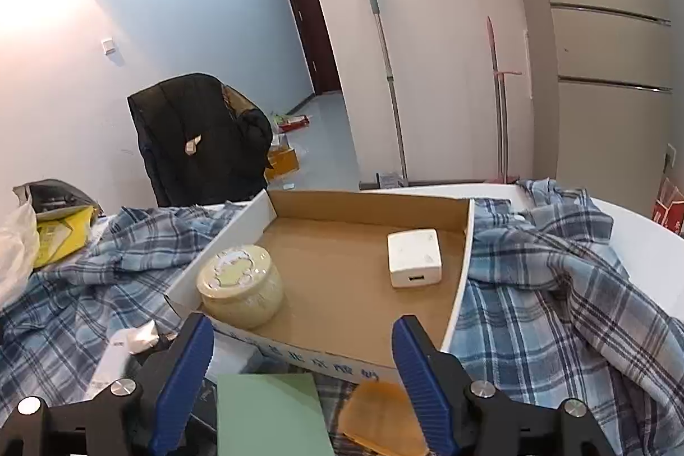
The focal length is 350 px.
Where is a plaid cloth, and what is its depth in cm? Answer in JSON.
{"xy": [554, 322], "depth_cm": 20.1}
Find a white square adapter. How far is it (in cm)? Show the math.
Pixel: (414, 252)
Opposite edges: (388, 261), (440, 255)
Size in pixels = √((440 - 388)² + (261 - 255)²) = 52 px
Physical size ≈ 4.5 cm
Distance from the camera = focal length · physical size / size in pixels = 350 · 4.5 / 52 = 30.3 cm
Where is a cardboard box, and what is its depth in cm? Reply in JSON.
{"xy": [327, 242], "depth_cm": 36.1}
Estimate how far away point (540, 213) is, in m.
0.281
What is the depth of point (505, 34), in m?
1.125
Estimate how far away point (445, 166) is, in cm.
160.9
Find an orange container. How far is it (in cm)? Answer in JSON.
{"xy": [377, 416], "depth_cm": 18.3}
